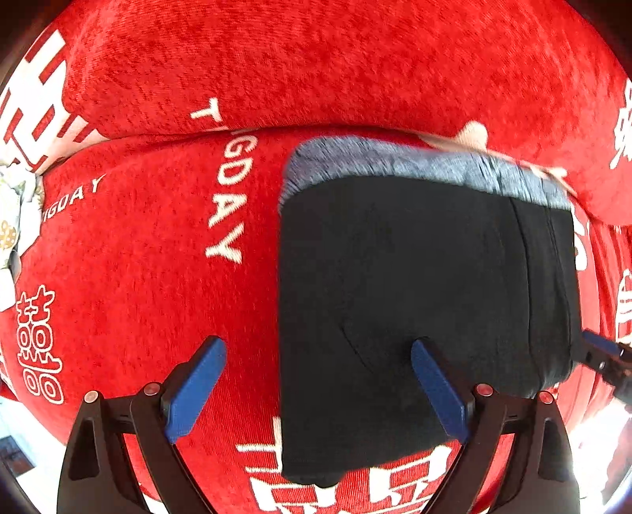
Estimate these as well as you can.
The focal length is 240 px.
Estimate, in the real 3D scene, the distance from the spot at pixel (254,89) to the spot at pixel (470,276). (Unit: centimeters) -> 23 centimeters
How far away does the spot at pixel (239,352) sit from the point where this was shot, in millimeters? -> 192 millimeters
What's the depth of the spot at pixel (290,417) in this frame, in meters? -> 0.12 meters
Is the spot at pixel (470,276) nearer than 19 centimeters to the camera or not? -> yes
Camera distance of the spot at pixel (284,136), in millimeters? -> 231 millimeters
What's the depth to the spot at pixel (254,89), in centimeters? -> 17 centimeters
